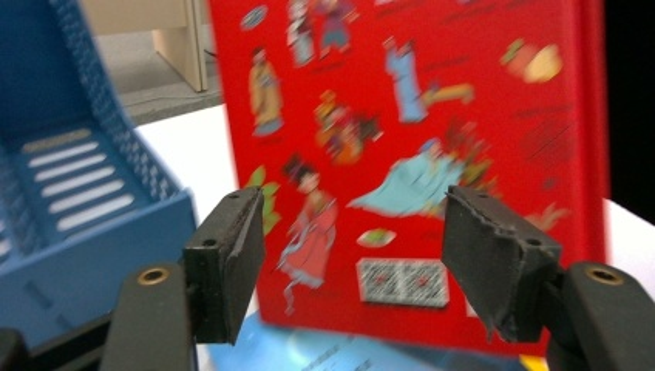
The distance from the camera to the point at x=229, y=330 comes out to 71 millimetres.
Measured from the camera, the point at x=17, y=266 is 150 millimetres away.
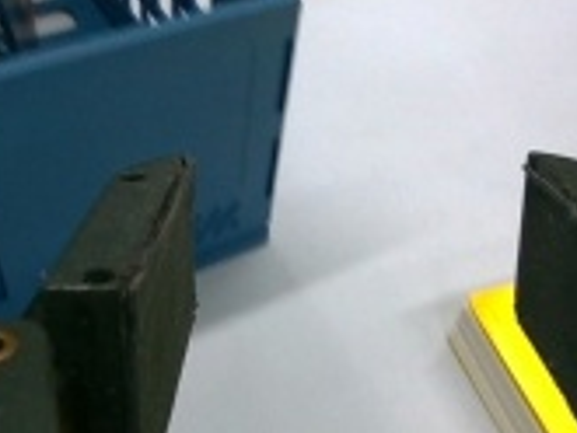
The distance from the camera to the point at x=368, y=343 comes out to 232 millimetres.
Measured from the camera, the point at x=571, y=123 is 312 millimetres away.
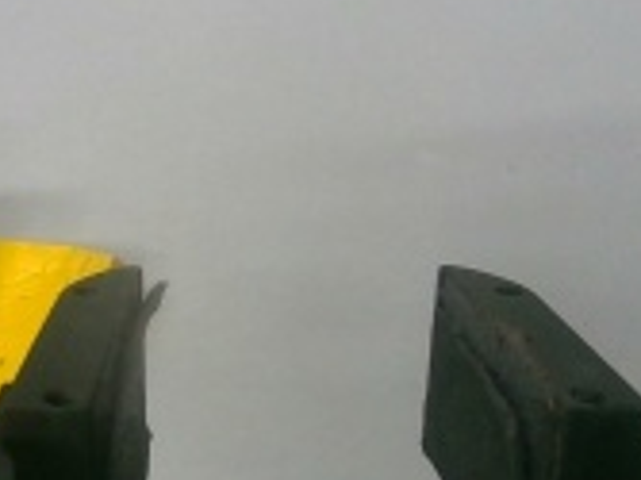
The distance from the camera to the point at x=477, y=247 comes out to 174 millimetres.
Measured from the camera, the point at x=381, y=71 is 207 millimetres away.
